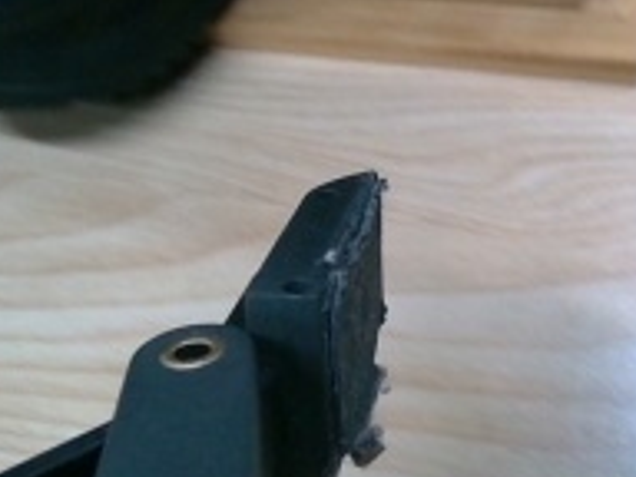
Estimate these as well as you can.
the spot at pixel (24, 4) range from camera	20.6 centimeters
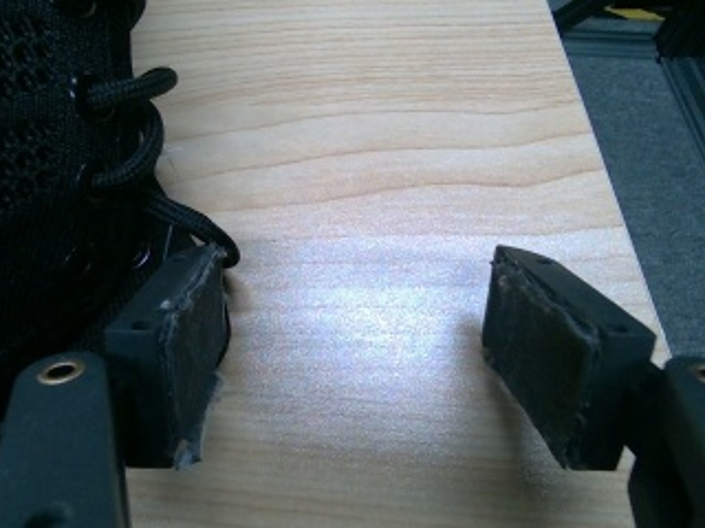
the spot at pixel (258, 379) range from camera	10.8 centimeters
